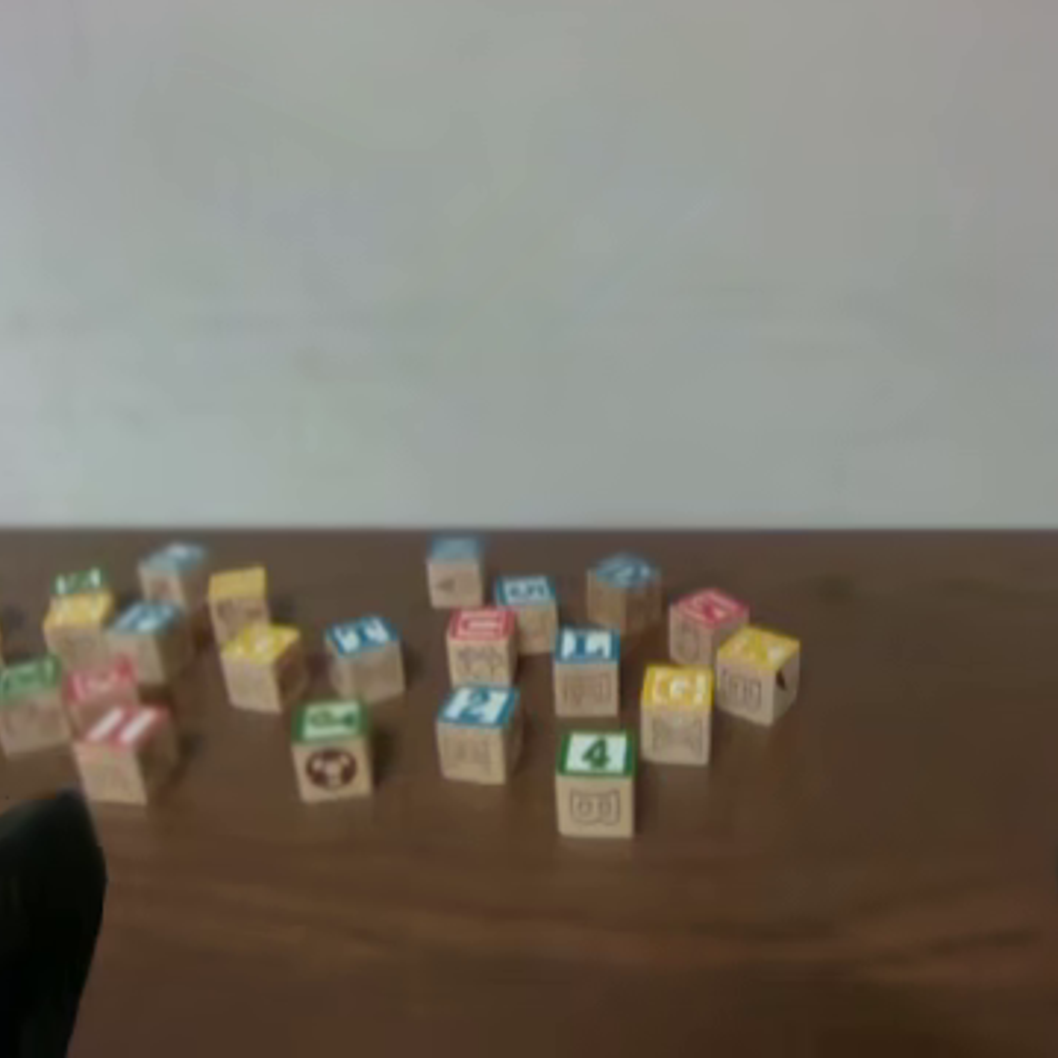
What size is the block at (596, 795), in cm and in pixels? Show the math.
Physical size ≈ 4.0 cm
Endpoints: (596, 733), (596, 836)
Size in the image = 836 - 733 = 103 px
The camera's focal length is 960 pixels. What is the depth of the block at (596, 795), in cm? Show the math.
Distance from the camera = focal length * physical size / size in the image = 960 * 4.0 / 103 = 37.3 cm
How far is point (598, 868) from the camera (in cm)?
36.7
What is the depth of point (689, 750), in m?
0.417
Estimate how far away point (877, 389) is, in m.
0.593
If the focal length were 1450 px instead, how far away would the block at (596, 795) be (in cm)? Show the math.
Distance from the camera = focal length * physical size / size in the image = 1450 * 4.0 / 103 = 56.3 cm
